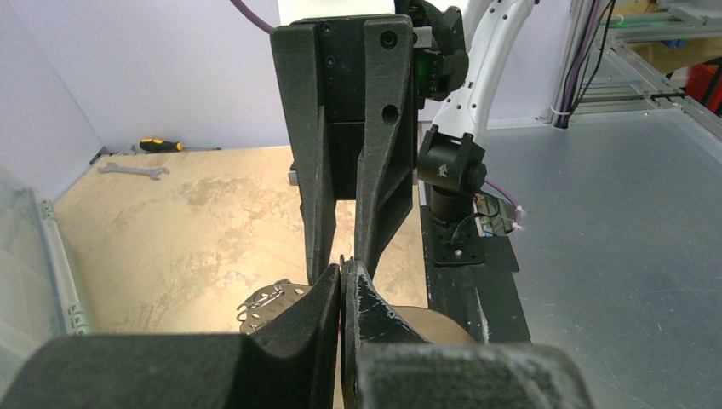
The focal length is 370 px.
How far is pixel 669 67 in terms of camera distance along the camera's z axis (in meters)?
1.114

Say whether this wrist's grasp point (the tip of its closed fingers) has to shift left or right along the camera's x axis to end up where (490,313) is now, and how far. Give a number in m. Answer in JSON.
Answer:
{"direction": "right", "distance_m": 0.158}

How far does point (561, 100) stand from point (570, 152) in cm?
11.4

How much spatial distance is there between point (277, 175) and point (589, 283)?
1.776 feet

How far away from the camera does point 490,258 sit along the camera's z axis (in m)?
0.504

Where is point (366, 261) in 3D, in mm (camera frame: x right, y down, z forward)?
(0, 23, 155)

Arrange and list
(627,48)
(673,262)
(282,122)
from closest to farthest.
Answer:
(673,262) → (282,122) → (627,48)

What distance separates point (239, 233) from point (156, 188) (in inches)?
9.76

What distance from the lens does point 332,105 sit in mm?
188

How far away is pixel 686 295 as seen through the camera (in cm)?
43.6

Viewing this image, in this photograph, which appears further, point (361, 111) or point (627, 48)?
point (627, 48)

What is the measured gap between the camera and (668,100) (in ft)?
2.561

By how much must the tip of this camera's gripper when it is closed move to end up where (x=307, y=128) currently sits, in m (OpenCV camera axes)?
(-0.019, -0.061, 0.022)

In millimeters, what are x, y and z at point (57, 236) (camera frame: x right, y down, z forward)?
(-396, 37, 462)

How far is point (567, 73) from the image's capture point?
671 millimetres

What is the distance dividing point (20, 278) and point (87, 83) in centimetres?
60.2

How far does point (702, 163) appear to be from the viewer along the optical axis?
614 millimetres

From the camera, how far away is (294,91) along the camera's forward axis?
6.74 inches

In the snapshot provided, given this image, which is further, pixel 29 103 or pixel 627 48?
pixel 627 48

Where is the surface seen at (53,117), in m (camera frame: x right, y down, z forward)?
(-0.648, -0.187, 0.747)

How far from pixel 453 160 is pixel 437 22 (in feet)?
0.666

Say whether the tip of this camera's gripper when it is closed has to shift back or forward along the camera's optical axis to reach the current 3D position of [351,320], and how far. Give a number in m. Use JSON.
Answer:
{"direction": "back", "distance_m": 0.059}

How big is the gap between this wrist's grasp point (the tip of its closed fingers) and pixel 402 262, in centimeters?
38.1

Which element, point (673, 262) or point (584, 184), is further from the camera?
point (584, 184)

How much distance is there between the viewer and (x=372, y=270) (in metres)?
0.166

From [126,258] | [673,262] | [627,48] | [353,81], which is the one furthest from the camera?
[627,48]

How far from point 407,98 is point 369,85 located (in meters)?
0.023
